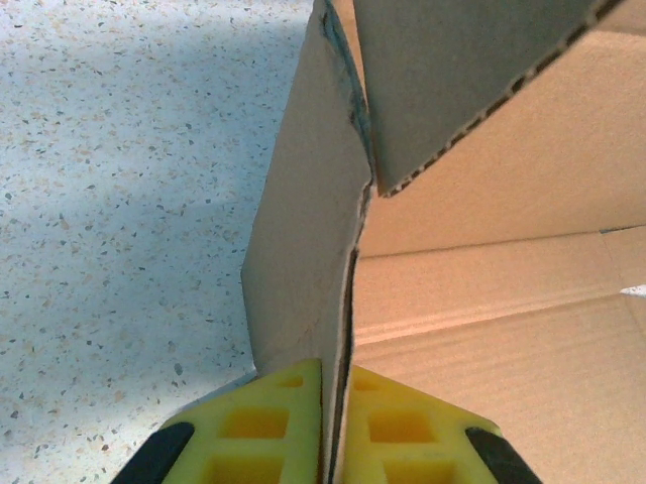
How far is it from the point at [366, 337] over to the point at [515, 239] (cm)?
11.7 centimeters or so.
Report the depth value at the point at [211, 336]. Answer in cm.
19.5 centimeters.
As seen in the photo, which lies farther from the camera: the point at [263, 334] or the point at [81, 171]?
The farther one is the point at [81, 171].
